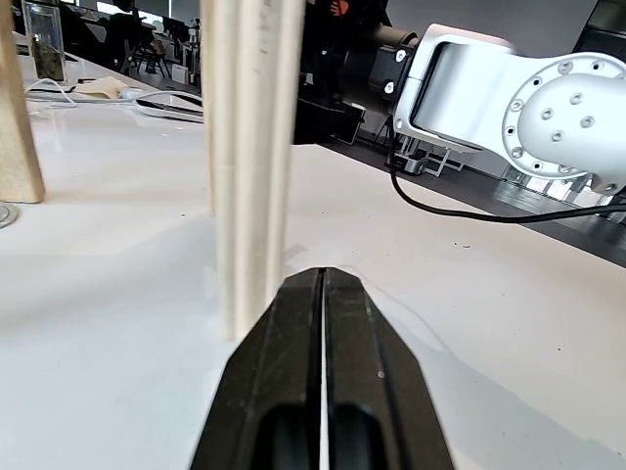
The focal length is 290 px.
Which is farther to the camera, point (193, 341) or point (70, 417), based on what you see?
point (193, 341)

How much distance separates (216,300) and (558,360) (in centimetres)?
27.6

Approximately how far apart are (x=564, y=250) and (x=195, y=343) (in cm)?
57.2

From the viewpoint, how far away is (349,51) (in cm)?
18.0

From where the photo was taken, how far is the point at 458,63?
6.10 inches

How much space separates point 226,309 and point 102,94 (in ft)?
2.50

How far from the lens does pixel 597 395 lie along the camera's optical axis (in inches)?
8.64

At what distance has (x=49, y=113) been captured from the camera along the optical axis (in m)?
0.48

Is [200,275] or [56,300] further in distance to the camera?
[200,275]

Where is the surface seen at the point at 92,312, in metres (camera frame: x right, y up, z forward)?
(-0.136, -0.034, 0.178)

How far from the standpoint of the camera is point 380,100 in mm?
180

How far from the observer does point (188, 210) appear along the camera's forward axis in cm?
31.3

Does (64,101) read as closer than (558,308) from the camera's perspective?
No

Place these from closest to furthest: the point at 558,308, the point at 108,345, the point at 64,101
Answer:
the point at 108,345, the point at 558,308, the point at 64,101

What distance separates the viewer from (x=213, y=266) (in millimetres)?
240

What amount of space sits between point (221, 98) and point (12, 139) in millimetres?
236

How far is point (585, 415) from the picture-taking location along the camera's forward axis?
0.20 m

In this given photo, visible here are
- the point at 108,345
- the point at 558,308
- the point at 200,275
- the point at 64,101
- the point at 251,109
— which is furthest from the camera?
the point at 64,101

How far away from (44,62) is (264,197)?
86.8 centimetres

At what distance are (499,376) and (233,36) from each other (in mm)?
253

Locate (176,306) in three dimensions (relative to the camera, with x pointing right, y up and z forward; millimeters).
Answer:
(-95, -34, 198)

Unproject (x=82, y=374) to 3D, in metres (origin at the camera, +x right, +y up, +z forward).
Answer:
(-0.118, -0.059, 0.147)

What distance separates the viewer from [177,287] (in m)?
0.21
